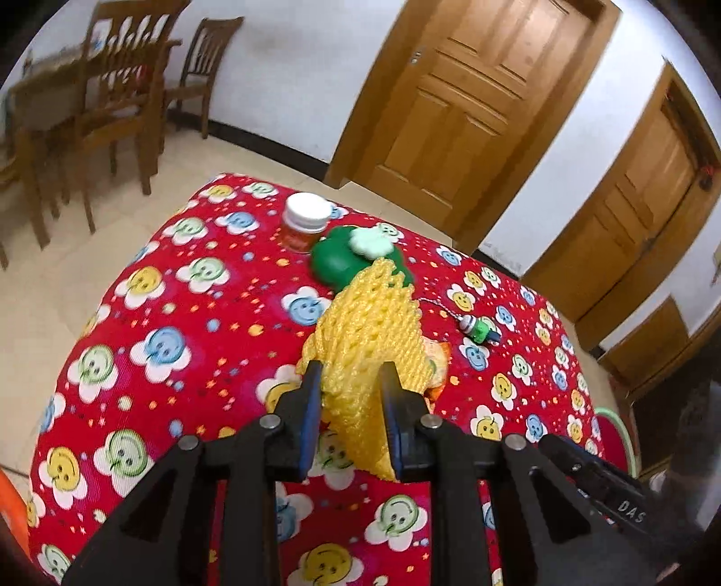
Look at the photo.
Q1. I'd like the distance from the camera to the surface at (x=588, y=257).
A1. It's about 142 centimetres away.

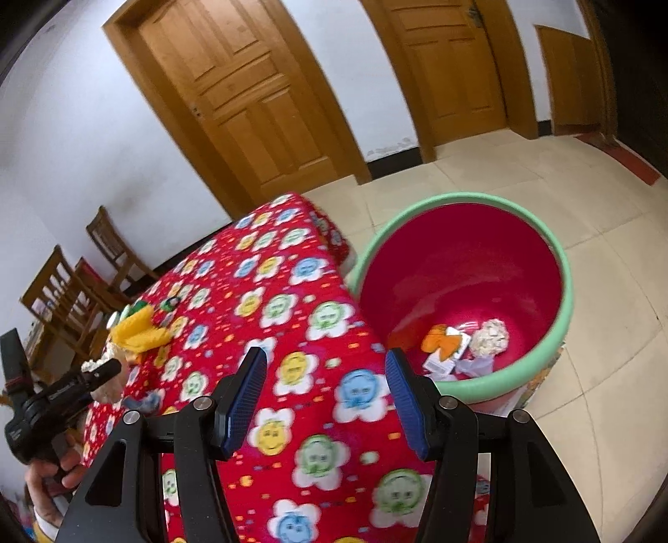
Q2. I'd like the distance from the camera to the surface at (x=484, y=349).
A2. It's about 35 centimetres away.

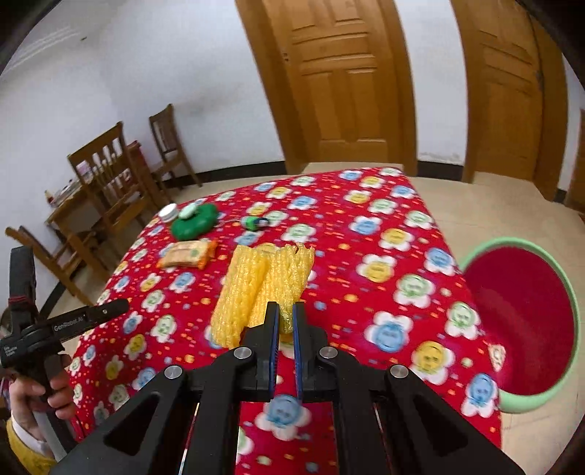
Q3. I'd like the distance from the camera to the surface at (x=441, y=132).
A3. It's about 102 centimetres away.

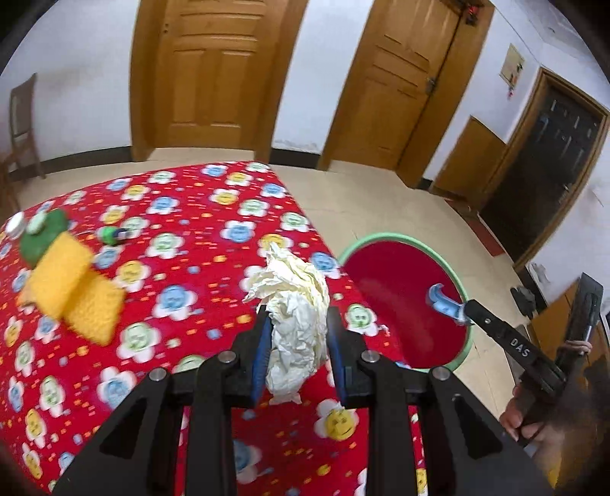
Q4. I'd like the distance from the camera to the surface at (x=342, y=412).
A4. It's about 15 centimetres away.

